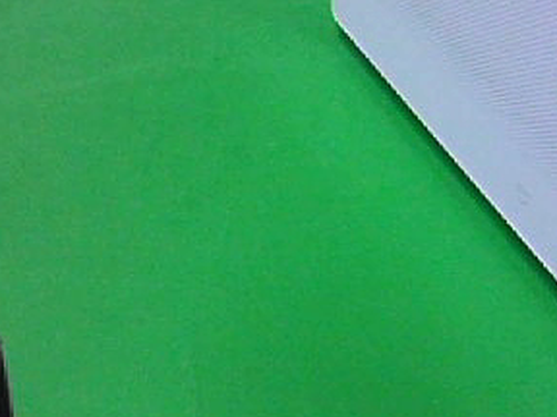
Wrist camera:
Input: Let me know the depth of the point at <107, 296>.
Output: 41.3 centimetres
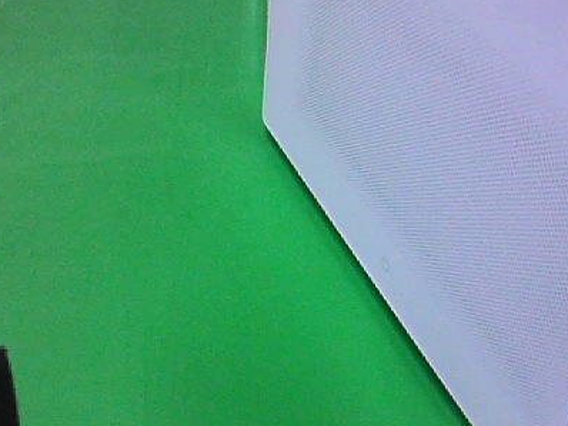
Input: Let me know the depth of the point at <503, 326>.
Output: 31.2 centimetres
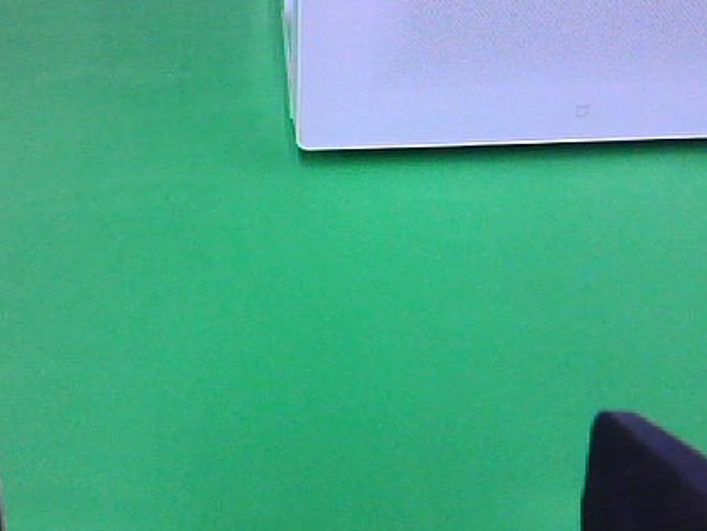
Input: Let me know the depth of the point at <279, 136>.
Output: 51.2 centimetres
